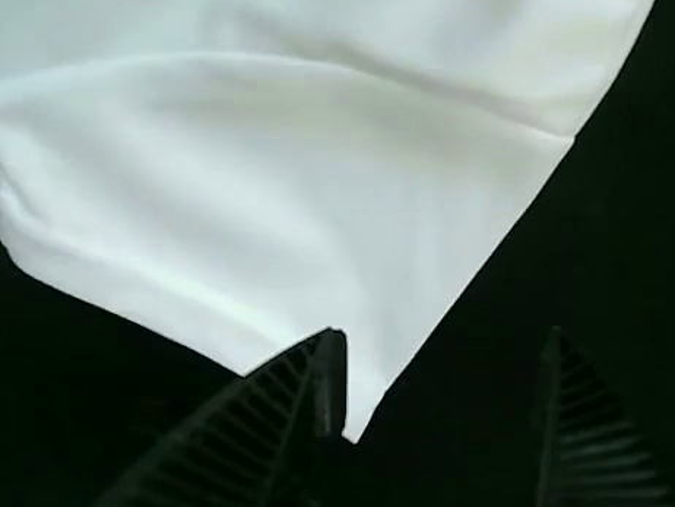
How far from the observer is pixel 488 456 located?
0.212 m

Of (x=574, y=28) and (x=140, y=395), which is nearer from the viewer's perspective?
(x=574, y=28)

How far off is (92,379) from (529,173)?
146 millimetres

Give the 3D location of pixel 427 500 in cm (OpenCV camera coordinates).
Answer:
(3.0, 8.1, 21.9)

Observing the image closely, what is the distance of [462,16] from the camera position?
167 mm

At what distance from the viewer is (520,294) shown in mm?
191

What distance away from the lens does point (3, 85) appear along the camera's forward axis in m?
0.182

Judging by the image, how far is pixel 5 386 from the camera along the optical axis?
0.706ft

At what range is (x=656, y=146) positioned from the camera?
0.174 m

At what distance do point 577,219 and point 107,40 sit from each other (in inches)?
5.35

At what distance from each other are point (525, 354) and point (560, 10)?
3.83 inches

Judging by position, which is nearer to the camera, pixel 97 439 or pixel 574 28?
pixel 574 28

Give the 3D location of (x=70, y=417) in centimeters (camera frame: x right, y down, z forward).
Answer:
(-8.5, 5.2, 21.8)

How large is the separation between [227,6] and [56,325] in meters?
0.108

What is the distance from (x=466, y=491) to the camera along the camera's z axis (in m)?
0.217

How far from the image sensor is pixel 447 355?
20.0 cm

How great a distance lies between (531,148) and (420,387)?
0.262 ft

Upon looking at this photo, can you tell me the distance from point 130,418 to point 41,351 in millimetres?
34

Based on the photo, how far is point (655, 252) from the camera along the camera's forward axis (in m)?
0.184

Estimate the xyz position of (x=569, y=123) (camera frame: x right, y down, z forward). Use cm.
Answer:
(6.1, -3.4, 17.3)
